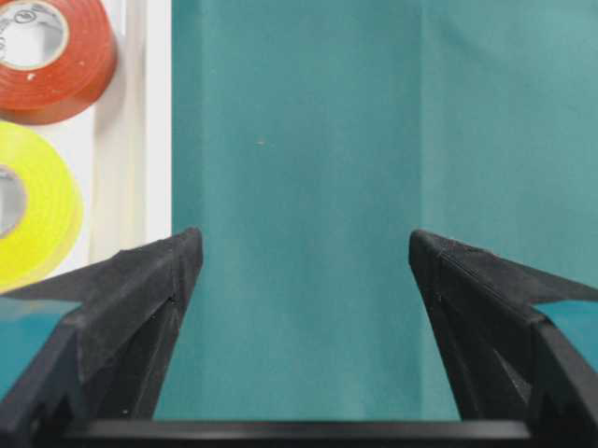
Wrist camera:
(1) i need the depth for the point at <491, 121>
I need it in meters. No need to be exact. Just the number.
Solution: 0.30
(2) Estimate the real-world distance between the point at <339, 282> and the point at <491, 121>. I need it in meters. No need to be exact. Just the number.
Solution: 0.12
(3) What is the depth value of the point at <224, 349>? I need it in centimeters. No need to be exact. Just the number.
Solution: 27
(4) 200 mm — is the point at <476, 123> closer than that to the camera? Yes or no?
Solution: no
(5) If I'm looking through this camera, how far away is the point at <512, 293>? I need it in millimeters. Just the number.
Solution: 105
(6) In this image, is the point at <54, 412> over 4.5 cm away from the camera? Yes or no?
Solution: yes
